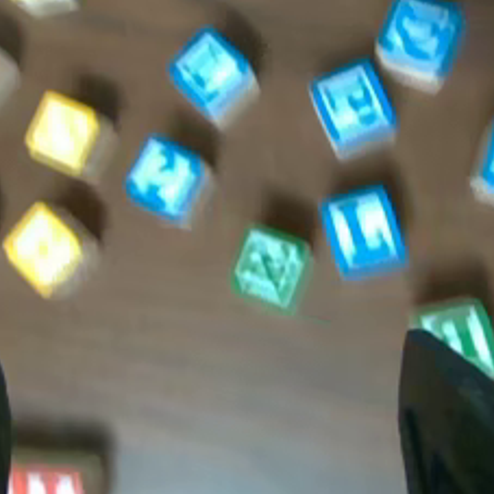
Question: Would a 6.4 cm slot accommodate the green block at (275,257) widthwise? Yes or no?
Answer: yes

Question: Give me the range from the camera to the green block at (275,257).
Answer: 31.9 cm

